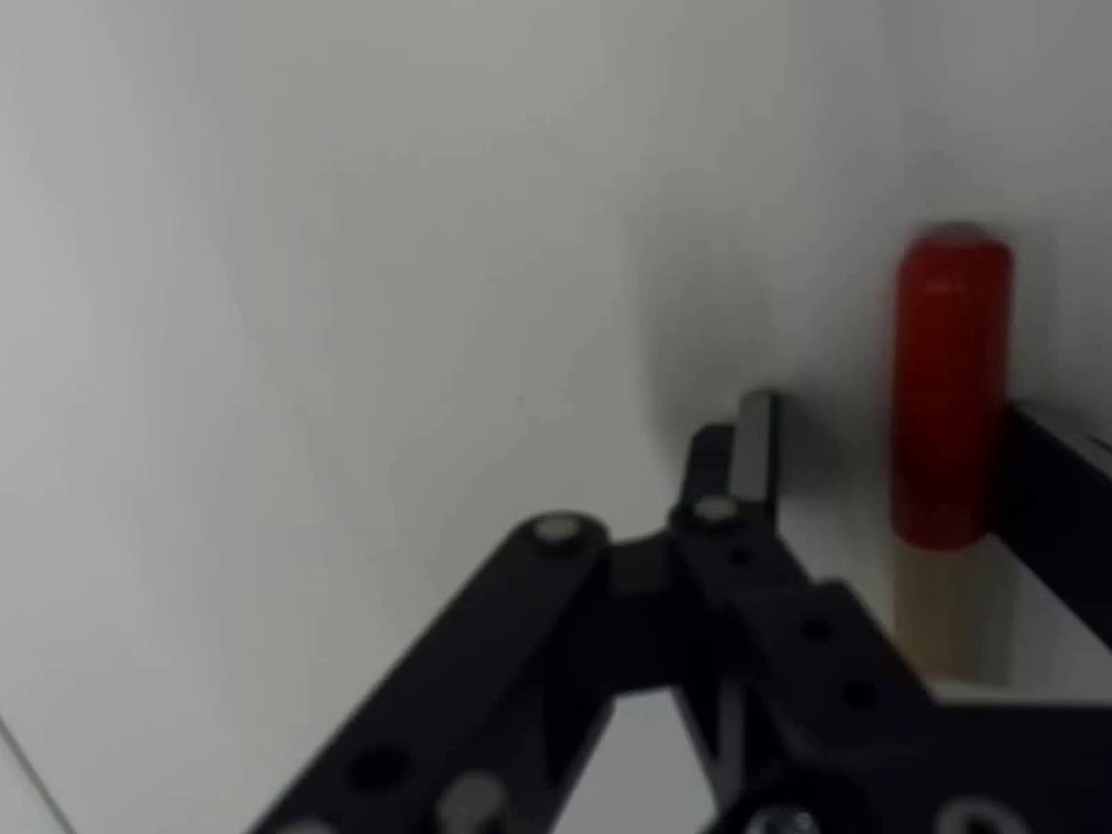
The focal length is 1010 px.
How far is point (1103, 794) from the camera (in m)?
0.086
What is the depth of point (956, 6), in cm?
14.2
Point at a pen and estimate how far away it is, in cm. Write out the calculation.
Location: (952, 385)
Edges: (891, 448), (998, 453)
Span in the image = sqrt((998 - 891)^2 + (453 - 448)^2) = 107 px
Real span: about 1.6 cm
Depth = focal length * real span / span in the image = 1010 * 1.6 / 107 = 15.1 cm
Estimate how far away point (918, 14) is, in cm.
14.3
